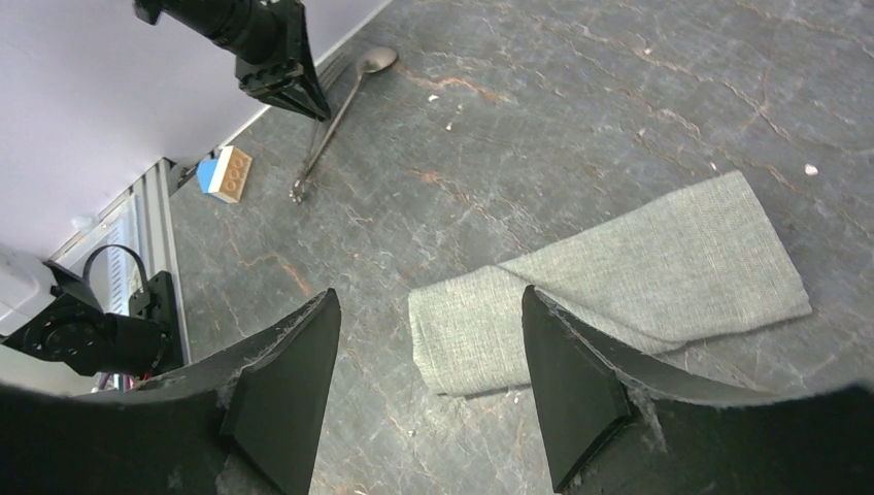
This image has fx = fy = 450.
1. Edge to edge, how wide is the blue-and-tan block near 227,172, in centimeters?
6.3 cm.
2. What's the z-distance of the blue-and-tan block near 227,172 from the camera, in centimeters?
54.2 cm.
